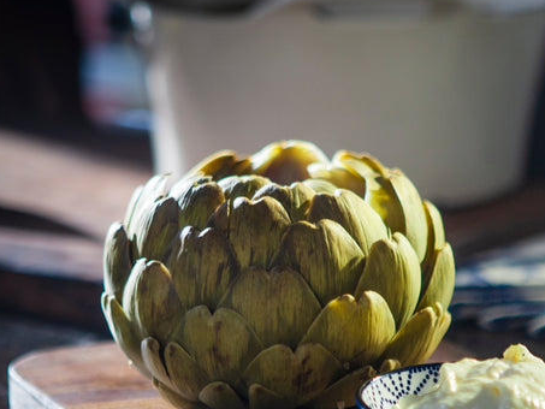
Input: how wide the artichoke seen at (277,280) is, in metres? Number only.
Output: 0.114
Input: Need depth of the artichoke seen at (277,280) from the camera. In metres, please. Number only.
Output: 0.565
